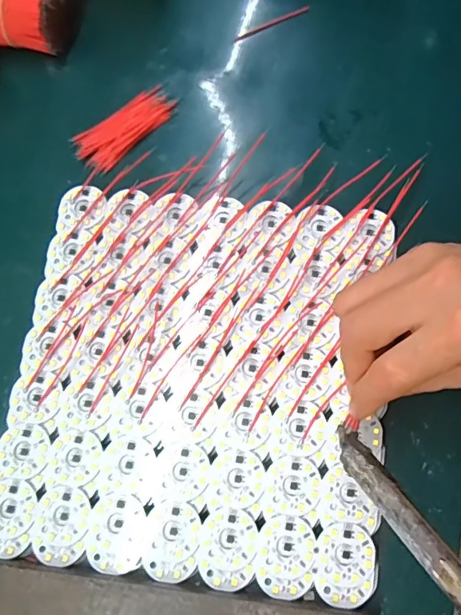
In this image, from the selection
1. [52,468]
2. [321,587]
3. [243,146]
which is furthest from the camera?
[243,146]

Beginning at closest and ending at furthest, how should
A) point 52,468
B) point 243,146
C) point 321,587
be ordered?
point 321,587 < point 52,468 < point 243,146

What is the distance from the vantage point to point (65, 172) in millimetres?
341

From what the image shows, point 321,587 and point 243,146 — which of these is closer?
point 321,587

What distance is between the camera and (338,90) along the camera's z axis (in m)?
0.33

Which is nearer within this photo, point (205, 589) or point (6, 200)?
point (205, 589)

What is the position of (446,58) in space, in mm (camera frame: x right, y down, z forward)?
(153, -175, 330)

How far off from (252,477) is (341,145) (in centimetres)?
22.2

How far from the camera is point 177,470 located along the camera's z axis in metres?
0.27

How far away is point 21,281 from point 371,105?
262 millimetres

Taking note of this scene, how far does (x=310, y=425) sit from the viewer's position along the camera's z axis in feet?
0.86

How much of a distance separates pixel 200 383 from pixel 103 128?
19.6cm

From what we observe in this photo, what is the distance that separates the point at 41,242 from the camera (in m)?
0.33

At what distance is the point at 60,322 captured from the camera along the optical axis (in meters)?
0.30

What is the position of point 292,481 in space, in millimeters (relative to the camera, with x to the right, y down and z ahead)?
(35, 96, 256)

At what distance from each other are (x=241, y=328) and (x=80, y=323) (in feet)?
0.33

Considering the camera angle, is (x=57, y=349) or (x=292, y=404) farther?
(x=57, y=349)

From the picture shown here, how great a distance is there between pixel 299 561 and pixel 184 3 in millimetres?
396

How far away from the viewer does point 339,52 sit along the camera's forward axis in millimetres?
344

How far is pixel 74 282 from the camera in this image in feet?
1.01

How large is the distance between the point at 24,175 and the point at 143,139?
0.280 feet

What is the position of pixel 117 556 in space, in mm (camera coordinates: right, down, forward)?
(-60, 134, 258)

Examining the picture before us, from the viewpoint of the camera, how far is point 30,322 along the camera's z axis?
1.001 ft
